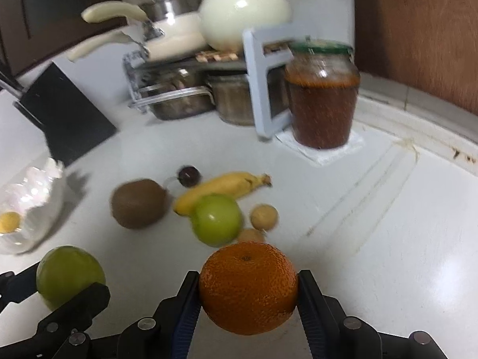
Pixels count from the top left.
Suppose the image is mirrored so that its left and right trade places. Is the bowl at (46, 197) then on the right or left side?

right

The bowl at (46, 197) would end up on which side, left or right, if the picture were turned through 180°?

right

